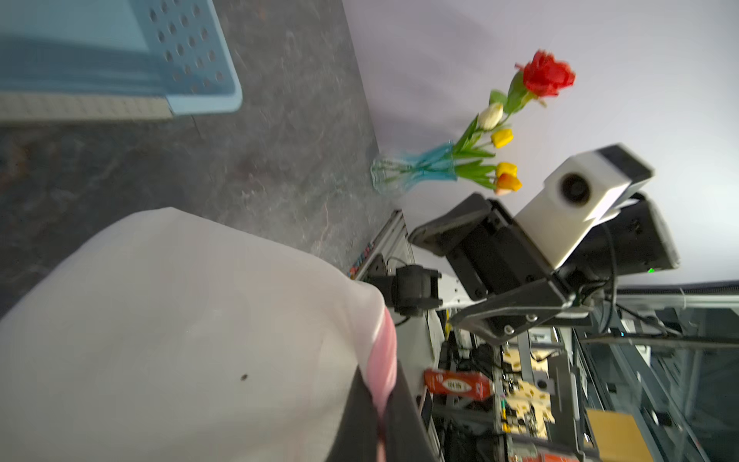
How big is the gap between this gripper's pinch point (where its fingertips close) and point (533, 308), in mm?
118

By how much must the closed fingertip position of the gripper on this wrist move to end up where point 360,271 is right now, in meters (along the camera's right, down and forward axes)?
(-0.025, 0.033, 0.436)

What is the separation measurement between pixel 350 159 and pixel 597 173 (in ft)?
1.467

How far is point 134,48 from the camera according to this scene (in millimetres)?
219

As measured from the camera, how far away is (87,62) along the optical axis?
19.3 cm

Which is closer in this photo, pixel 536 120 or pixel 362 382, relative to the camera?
pixel 362 382

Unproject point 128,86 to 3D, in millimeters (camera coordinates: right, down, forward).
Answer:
(-201, -109, 213)

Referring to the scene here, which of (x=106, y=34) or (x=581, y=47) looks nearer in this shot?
(x=106, y=34)

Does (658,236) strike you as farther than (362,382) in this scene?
Yes

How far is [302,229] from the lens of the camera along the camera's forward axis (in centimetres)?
39.3

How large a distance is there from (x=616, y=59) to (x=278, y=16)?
615 mm

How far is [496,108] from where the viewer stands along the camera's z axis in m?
0.453

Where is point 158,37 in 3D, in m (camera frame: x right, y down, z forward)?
(-0.184, -0.153, 0.222)

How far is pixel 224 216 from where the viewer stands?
0.926 ft

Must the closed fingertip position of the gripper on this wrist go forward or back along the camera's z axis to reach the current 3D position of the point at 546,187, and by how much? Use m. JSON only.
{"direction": "forward", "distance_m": 0.079}

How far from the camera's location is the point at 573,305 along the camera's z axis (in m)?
0.212

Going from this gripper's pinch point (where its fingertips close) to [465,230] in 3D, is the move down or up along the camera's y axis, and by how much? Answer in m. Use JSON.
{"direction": "up", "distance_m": 0.048}

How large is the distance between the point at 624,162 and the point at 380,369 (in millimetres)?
172

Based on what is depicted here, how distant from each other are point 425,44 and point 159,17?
0.525 meters

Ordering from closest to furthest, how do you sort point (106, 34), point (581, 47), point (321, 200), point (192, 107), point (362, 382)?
point (362, 382) → point (192, 107) → point (106, 34) → point (321, 200) → point (581, 47)

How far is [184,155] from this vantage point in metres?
0.252

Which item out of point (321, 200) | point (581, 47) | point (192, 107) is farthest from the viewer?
point (581, 47)

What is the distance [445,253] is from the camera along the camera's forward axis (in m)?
0.240

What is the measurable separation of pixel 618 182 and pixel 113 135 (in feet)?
1.145

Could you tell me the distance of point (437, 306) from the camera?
444 mm

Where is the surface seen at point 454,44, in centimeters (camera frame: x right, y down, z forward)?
(18.0, -37.6, 57.0)

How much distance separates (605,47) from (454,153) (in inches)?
12.75
